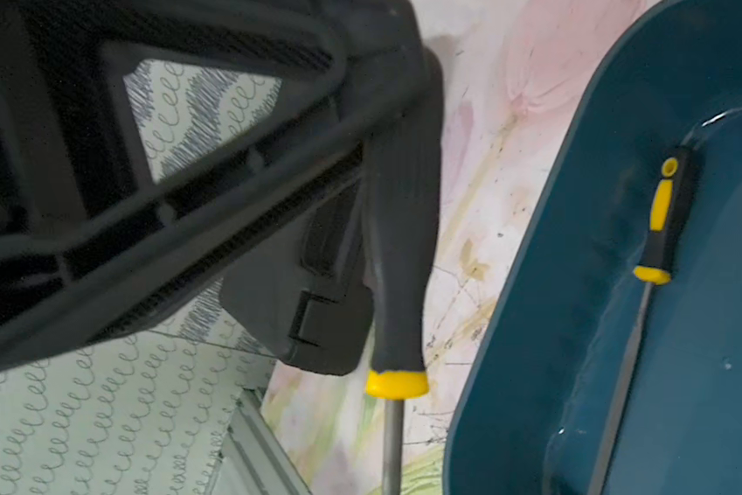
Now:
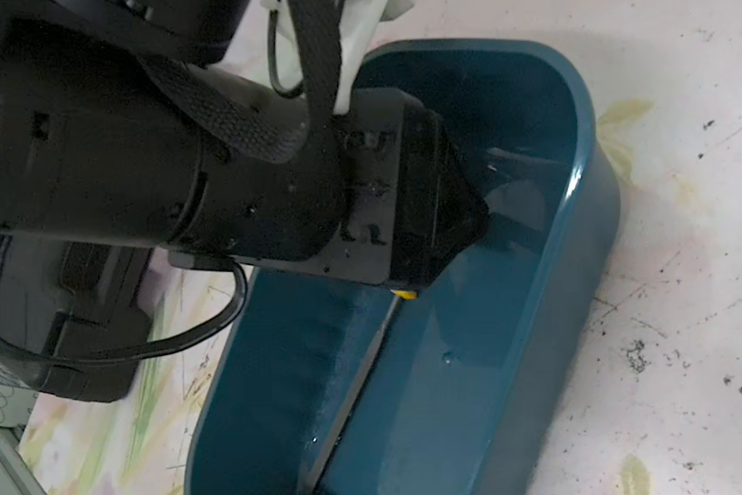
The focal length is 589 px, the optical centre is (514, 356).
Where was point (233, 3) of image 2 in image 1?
moved
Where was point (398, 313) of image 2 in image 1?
[654, 300]
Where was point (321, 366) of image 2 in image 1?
[567, 357]
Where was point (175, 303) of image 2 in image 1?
hidden
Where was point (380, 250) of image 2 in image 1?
moved
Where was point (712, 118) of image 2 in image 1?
out of view
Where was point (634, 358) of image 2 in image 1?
out of view
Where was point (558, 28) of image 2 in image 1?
out of view
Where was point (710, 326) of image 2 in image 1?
out of view
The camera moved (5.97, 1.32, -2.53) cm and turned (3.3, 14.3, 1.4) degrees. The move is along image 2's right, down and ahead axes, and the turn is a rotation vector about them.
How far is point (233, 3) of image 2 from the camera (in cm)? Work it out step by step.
Same point in image 1: it moved, so can't triangulate
Depth by eye ≈ 14.6 cm
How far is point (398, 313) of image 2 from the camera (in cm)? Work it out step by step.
Same point in image 1: (654, 300)
Lens distortion: small
With the camera's turn undone = (654, 300) rotated by (-3.3, -14.3, -1.4) degrees = (503, 334)
Shift in x = 503 - 398 = 105 px
Pixels from centre = 503 - 514 = -11 px
Depth = (focal length * move right - pixels from centre * move ahead) / shift = (589 * 5.97 - (-11) * (-2.53)) / 105 = (3516.33 - 27.83) / 105 = 3488.5 / 105 = 33.2 cm
